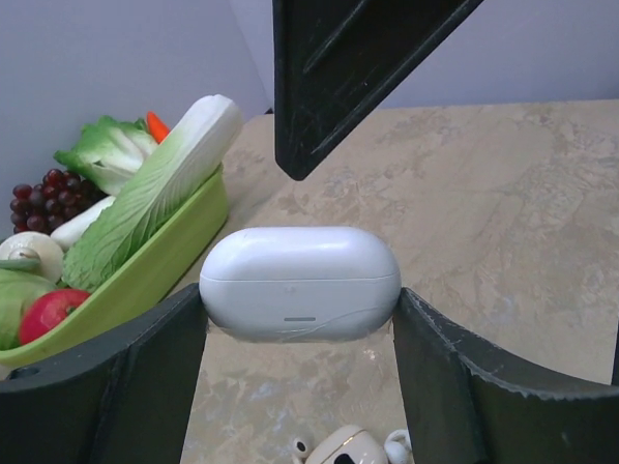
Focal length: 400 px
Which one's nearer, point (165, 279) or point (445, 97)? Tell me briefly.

Going with point (165, 279).

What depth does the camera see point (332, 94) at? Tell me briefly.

About 13.2 cm from the camera.

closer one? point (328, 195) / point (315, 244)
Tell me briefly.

It's point (315, 244).

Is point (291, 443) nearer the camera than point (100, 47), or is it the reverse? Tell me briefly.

It's point (291, 443).

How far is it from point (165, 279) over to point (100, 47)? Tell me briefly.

They're about 41.4 cm apart.

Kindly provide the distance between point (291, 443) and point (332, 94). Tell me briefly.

About 26.8 cm.

